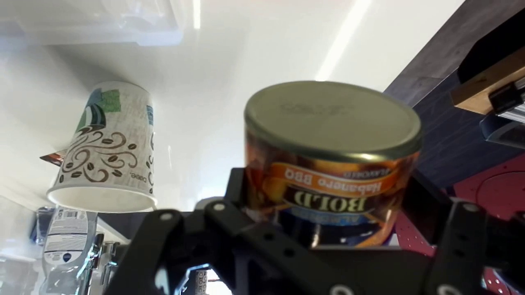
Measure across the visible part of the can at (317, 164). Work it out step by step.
True size ≈ 6.6 cm
Endpoints: (246, 164), (414, 164)
Apparent size = 414 − 246 = 168 px
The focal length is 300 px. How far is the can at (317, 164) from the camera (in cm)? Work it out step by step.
Depth = focal length × true size / apparent size = 300 × 6.6 / 168 = 11.8 cm
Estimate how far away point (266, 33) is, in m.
0.253
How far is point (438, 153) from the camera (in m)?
2.082
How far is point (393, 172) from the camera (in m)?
0.109
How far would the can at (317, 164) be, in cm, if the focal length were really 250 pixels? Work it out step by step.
Depth = focal length × true size / apparent size = 250 × 6.6 / 168 = 9.8 cm
